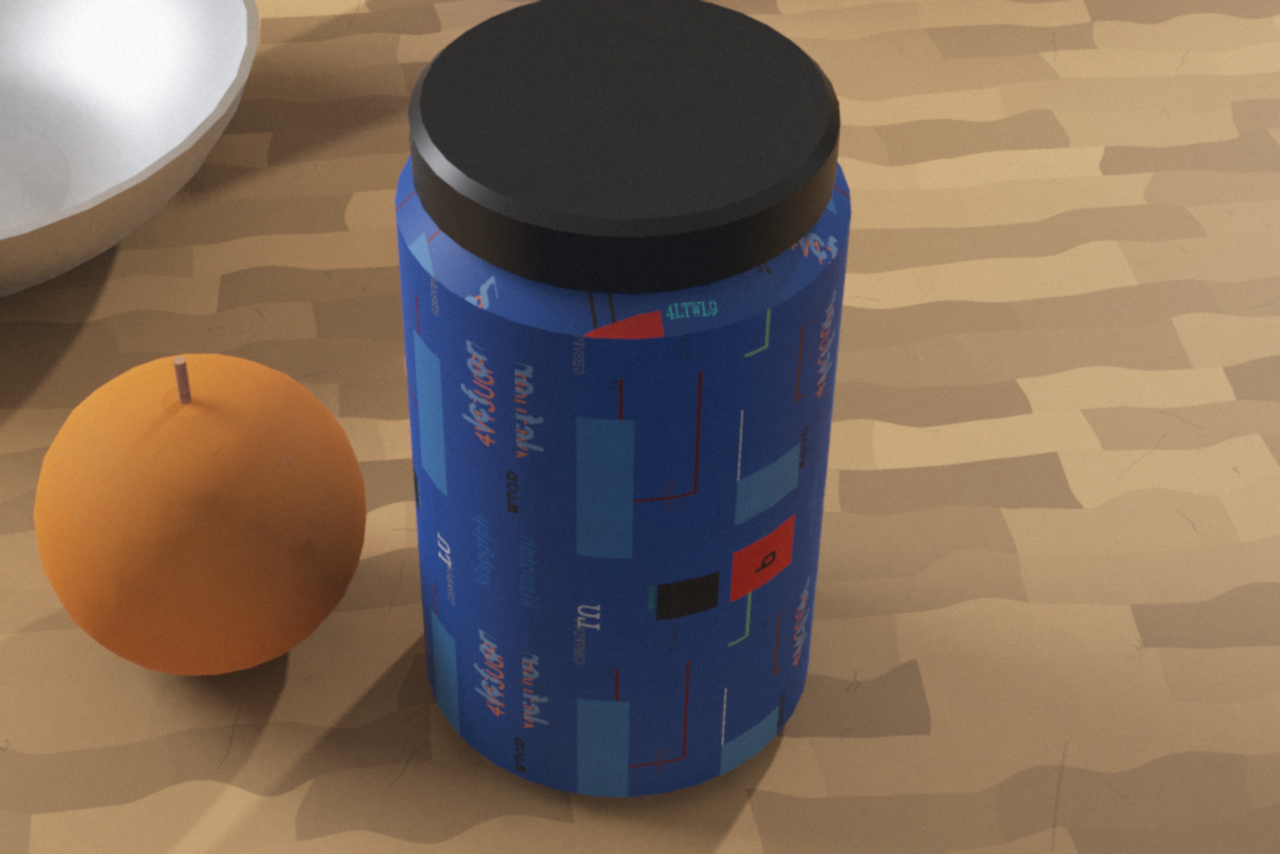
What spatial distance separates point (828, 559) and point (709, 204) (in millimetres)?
157

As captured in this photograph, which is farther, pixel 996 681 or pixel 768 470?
pixel 996 681

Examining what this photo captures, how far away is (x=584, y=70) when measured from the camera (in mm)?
392

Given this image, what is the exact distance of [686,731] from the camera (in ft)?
1.43

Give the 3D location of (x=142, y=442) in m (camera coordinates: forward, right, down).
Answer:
(0.440, -0.095, 0.003)

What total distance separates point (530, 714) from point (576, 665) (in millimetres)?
19

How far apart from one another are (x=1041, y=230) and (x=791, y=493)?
0.21 m

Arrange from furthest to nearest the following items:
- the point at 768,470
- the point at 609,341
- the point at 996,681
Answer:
the point at 996,681 > the point at 768,470 > the point at 609,341

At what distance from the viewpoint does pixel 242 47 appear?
0.57 metres

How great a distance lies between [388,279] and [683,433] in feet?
0.68

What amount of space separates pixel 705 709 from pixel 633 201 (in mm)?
114

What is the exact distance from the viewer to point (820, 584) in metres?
0.50

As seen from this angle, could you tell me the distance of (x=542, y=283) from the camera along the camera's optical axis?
0.37 meters

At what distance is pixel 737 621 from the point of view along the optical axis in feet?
1.39

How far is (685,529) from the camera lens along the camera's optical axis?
15.74 inches

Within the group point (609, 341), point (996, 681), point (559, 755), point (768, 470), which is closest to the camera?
point (609, 341)

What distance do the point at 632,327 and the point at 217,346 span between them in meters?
0.21

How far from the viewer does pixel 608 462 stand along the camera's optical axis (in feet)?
1.27

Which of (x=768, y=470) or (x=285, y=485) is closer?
(x=768, y=470)

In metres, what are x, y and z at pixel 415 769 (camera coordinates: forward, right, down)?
(0.457, -0.045, 0.068)

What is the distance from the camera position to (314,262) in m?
0.58

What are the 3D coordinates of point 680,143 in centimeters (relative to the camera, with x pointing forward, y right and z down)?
(37.6, 0.7, -4.6)

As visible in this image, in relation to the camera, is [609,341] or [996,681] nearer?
[609,341]
